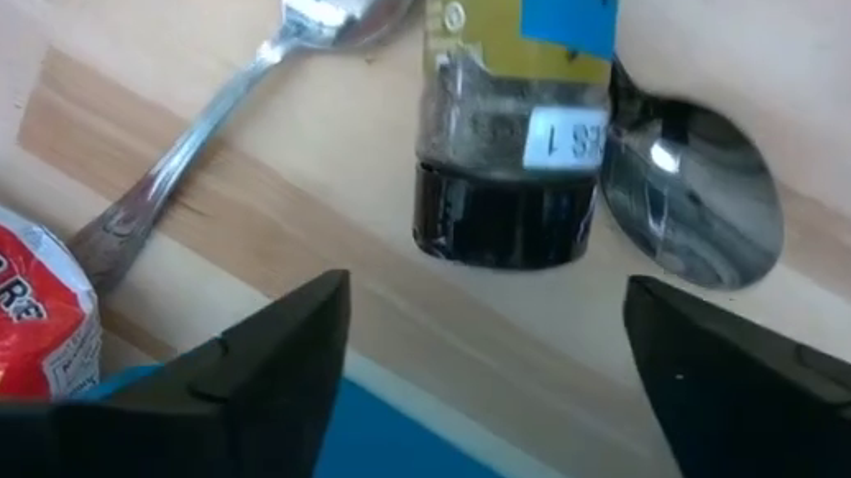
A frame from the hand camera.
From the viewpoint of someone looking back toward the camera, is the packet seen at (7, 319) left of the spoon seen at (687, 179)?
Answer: No
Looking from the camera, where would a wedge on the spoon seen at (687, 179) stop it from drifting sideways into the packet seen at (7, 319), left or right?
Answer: Left
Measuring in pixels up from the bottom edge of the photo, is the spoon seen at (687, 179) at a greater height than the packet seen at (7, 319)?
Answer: Yes
